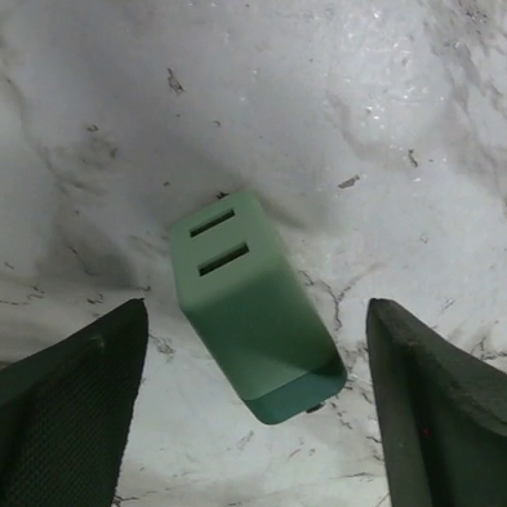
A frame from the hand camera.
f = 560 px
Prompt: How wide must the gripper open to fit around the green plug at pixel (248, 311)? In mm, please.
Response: 25

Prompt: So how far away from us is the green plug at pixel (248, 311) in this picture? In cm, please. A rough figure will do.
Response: 12

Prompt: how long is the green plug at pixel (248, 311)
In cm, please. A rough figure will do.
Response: 6

